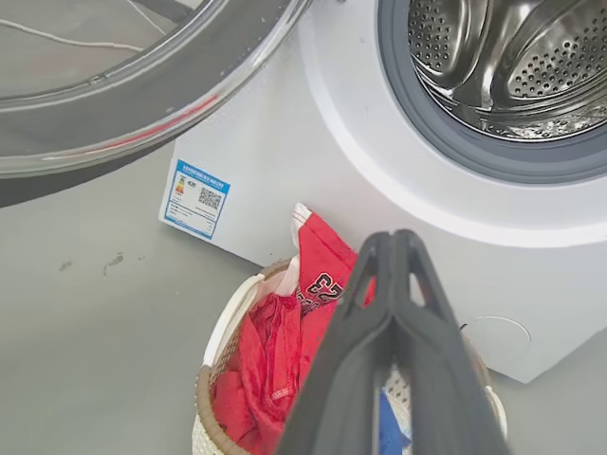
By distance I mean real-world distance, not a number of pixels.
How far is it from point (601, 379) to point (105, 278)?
0.840 metres

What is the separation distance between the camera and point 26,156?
10.61 inches

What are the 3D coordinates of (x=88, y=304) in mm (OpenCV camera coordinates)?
(-246, 90, 614)

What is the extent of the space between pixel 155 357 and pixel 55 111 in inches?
13.87

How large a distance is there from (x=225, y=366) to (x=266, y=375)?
0.050 meters

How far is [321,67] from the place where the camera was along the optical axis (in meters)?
0.494

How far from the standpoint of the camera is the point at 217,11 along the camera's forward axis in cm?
33.6

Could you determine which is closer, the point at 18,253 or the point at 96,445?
the point at 96,445

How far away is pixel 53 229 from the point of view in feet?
2.207

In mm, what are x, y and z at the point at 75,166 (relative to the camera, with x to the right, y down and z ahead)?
(-123, -34, 288)

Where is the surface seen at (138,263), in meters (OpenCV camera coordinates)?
(-0.209, 0.048, 0.672)

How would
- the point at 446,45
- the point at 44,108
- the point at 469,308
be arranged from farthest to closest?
the point at 446,45, the point at 469,308, the point at 44,108

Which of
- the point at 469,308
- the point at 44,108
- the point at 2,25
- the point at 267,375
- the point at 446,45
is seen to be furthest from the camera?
the point at 2,25

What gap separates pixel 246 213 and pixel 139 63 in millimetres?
310

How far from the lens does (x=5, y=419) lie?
511 mm

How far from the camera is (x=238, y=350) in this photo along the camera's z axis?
49.4 centimetres

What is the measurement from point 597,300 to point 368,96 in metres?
0.395

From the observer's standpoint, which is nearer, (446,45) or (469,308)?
(469,308)

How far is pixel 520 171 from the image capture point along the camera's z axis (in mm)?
489

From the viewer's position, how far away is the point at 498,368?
69.0cm

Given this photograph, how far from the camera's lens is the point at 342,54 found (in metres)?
0.479

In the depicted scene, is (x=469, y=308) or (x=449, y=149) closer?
(x=449, y=149)

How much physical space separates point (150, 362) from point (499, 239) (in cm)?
43.1
